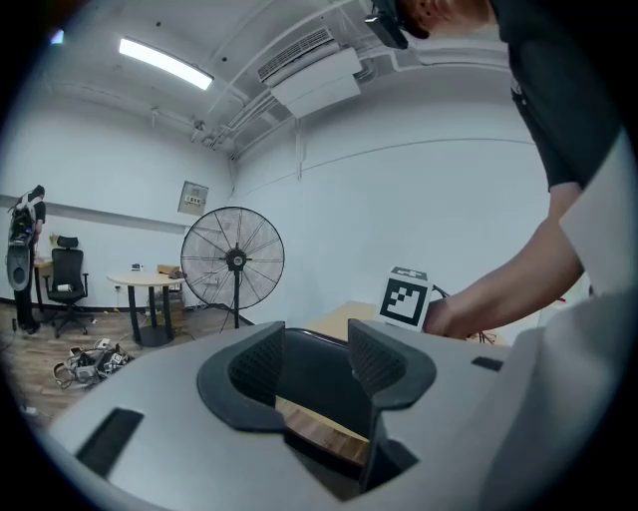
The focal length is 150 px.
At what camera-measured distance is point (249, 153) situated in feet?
8.372

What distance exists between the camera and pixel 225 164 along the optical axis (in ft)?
8.549

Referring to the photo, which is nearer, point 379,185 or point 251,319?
point 379,185

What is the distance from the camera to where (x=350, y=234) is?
4.433 ft

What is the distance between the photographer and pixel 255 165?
238.0 centimetres

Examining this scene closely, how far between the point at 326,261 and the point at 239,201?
2116mm

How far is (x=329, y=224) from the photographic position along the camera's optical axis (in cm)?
147.8

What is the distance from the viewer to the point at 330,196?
1500 mm

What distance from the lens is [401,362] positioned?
60 millimetres

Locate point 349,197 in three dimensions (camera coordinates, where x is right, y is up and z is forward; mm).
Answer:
(310, 510, 1384)

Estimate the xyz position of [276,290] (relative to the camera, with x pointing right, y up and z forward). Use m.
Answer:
(-0.500, -0.504, 1.800)

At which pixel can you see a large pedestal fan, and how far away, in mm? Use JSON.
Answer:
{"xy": [231, 260], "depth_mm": 1075}

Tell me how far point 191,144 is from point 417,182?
11.680 feet

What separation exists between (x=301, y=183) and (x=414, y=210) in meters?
1.274

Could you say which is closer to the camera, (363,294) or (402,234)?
(402,234)

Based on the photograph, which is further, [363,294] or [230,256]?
[363,294]

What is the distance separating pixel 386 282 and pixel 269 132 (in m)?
2.867

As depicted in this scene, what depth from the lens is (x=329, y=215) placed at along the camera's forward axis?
1.487 m
